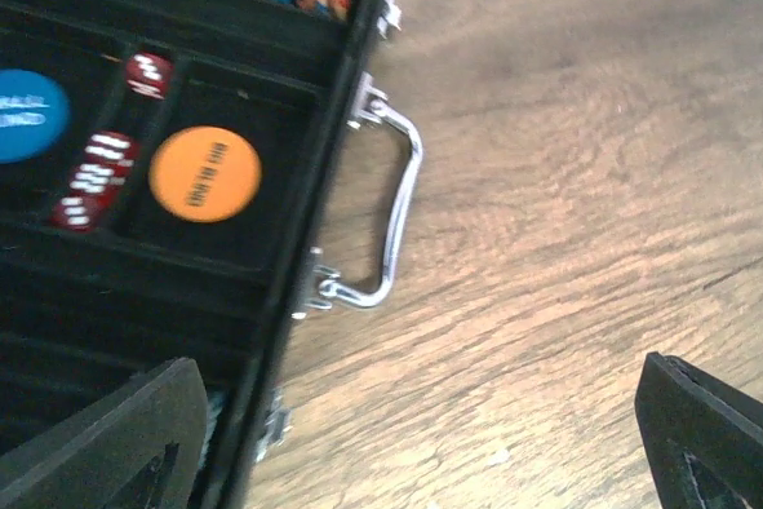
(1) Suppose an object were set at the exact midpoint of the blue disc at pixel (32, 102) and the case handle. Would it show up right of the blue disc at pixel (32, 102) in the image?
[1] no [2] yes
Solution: 2
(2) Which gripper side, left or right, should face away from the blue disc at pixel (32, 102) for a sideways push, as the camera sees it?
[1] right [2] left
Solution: 1
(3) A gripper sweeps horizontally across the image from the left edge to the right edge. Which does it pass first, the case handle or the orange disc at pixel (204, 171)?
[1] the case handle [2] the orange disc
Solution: 2
